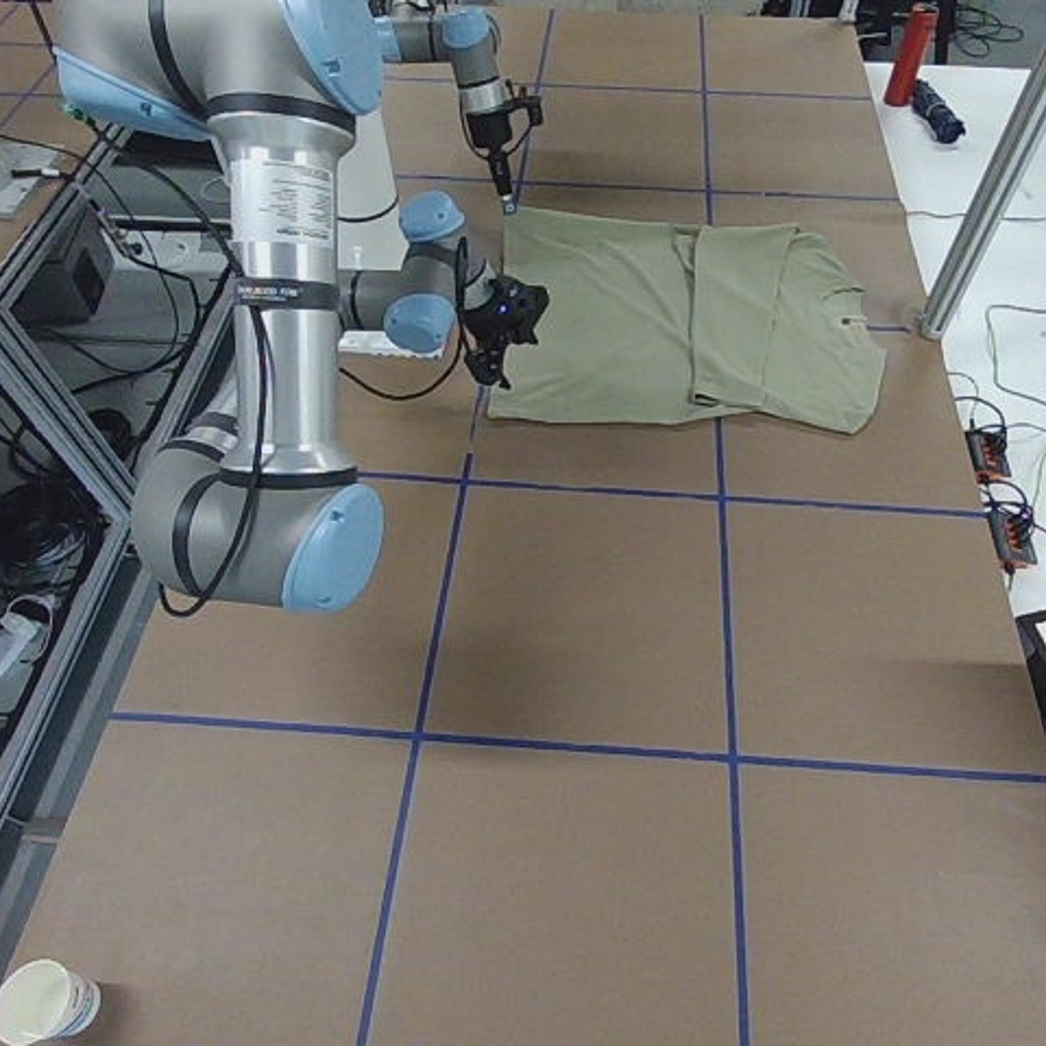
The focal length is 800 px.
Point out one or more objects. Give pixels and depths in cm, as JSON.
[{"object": "dark blue folded umbrella", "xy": [929, 107], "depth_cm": 201.8}, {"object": "red water bottle", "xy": [909, 59], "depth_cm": 198.9}]
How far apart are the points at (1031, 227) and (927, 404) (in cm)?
77.3
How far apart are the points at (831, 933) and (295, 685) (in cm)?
71.4
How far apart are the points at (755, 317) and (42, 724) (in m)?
1.757
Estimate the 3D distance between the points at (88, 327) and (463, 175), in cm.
146.6
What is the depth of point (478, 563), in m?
1.164
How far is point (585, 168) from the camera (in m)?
1.742
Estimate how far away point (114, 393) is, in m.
2.320
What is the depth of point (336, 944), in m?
0.889
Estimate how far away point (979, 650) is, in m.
1.090
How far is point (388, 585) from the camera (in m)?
1.145
